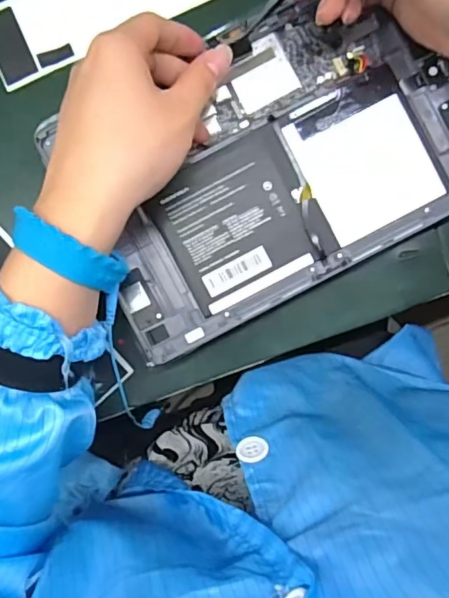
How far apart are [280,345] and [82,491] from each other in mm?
274

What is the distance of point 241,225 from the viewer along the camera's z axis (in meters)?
0.34

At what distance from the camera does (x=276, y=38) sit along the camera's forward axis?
33.5 cm

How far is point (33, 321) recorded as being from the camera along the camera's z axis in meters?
0.25

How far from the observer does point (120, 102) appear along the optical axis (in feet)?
0.83

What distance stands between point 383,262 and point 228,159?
0.415 feet

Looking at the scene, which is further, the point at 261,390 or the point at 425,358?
the point at 425,358

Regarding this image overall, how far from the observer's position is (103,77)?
0.25m

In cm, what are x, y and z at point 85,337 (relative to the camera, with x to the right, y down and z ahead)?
(-7.4, 2.0, 27.4)

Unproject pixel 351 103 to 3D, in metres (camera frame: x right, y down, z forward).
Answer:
(0.078, -0.122, 0.338)

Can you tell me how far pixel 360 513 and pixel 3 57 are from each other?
35.6 centimetres

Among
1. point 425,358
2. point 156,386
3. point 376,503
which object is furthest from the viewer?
point 425,358

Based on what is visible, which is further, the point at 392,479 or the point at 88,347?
the point at 88,347

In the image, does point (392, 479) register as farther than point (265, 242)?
No

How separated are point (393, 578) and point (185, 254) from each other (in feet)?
0.68

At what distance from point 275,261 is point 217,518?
6.16 inches

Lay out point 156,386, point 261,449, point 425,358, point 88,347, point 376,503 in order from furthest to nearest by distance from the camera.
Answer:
point 425,358 → point 156,386 → point 261,449 → point 88,347 → point 376,503

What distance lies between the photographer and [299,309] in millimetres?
361

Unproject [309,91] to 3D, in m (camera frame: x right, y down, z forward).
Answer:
(0.053, -0.131, 0.339)

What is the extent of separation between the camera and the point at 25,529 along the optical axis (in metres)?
0.28

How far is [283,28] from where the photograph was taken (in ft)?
1.10

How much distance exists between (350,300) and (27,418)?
21.8 centimetres

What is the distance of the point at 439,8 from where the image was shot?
0.935 ft
